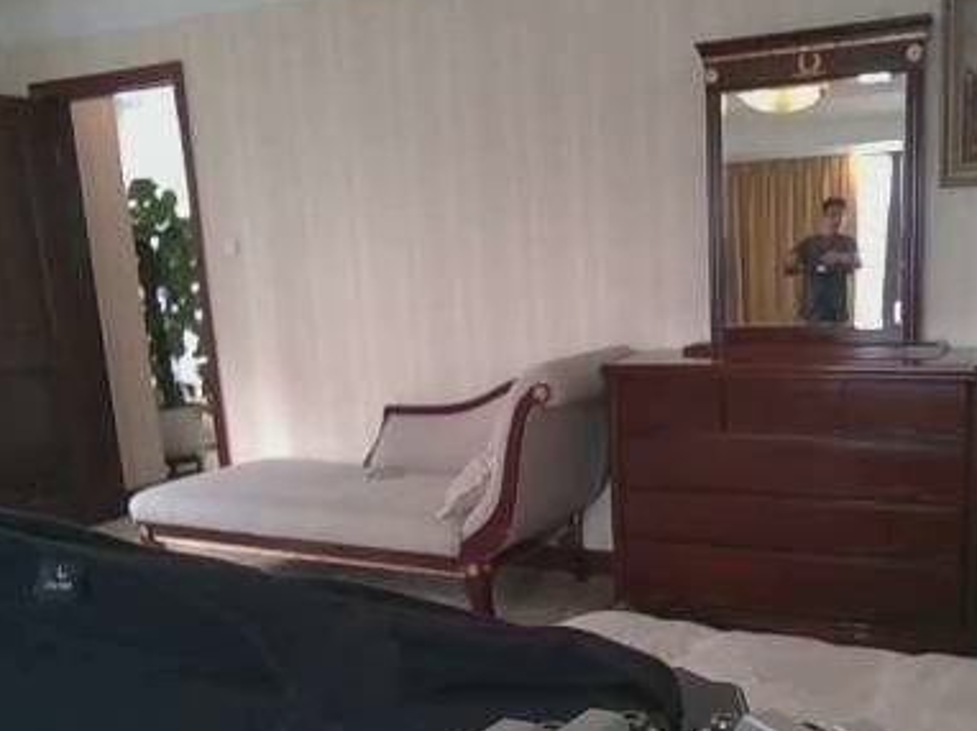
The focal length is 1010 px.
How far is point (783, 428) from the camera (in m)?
3.022
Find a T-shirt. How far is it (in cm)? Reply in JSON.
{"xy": [824, 295], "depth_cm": 334.2}
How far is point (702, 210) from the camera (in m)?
3.472
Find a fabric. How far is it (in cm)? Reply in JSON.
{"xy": [773, 195], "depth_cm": 332.6}
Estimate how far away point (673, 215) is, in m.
3.518
